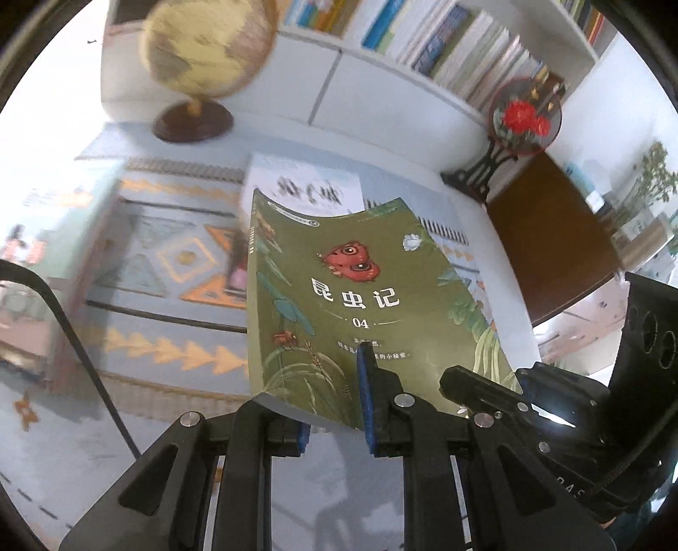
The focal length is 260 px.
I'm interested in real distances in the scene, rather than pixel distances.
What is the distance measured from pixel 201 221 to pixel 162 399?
7.15 inches

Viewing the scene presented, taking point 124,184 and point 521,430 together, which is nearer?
point 521,430

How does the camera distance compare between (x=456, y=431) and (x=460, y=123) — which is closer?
(x=456, y=431)

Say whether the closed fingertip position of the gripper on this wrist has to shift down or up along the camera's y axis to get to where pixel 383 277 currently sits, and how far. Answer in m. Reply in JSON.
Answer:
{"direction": "up", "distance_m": 0.039}

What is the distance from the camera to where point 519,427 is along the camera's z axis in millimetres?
86

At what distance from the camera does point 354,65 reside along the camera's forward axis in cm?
34.2

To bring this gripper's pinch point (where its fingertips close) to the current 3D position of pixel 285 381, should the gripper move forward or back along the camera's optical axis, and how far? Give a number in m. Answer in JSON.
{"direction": "back", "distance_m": 0.050}

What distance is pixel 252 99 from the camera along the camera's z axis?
383 mm

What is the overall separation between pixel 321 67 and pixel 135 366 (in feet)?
1.650

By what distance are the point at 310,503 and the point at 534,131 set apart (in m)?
0.732

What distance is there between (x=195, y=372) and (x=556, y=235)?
25.84 inches

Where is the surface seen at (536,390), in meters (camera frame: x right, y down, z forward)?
(0.138, 0.074, 0.129)

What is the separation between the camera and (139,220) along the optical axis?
0.712 ft

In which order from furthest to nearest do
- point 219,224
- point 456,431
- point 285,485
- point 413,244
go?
point 219,224 > point 413,244 > point 285,485 > point 456,431

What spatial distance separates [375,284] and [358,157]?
1.085 feet

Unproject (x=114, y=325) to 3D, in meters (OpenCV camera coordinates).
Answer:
(-0.192, 0.037, 0.162)

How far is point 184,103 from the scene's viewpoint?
30.5cm

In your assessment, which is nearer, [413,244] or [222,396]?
[222,396]

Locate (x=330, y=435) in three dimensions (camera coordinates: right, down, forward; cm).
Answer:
(-0.5, 12.9, 19.5)

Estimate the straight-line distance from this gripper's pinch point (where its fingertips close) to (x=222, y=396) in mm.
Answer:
116

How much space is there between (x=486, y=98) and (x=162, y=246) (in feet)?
2.165

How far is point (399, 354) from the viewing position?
15.8cm

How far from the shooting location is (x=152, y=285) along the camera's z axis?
19.6cm

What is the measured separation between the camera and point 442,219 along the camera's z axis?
1.443 ft

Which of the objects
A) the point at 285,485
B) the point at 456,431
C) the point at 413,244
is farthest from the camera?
the point at 413,244

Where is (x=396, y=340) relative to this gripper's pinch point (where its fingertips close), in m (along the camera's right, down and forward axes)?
(0.040, 0.003, 0.035)

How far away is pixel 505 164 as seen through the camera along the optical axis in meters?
0.507
